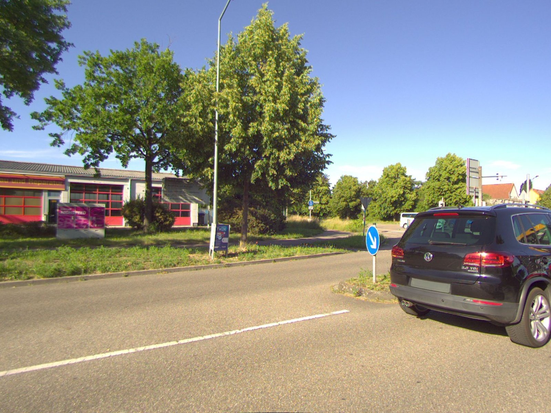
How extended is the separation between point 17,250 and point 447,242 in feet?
42.8

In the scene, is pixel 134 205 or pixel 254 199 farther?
pixel 254 199

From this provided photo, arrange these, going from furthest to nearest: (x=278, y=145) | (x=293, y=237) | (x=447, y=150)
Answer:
(x=447, y=150), (x=293, y=237), (x=278, y=145)

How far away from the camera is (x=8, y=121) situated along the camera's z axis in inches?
403

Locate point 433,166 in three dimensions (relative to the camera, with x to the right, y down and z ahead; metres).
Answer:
(28.83, -7.03, 61.63)

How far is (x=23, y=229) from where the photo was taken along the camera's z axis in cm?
1700

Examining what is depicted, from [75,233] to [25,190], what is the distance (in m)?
13.6

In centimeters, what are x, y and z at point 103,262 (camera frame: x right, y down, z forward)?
(-486, 152, 959)

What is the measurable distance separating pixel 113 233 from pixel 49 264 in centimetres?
902

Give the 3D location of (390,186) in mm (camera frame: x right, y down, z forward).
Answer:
(23000, -3950, 67972)

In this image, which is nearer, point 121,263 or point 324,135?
point 121,263

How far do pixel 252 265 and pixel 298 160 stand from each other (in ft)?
16.7

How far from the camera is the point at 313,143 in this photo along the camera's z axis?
12.2 m

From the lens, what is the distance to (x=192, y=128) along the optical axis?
471 inches

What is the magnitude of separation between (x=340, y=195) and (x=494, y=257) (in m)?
75.7

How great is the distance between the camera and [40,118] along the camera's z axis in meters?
16.7

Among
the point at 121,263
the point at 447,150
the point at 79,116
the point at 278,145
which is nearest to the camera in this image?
the point at 121,263

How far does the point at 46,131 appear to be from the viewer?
16.7 metres

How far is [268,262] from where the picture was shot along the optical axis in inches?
450

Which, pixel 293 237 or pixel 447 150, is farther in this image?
pixel 447 150

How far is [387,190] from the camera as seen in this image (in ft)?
222

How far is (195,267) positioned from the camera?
10.3 meters

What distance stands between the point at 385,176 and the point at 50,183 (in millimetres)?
58892
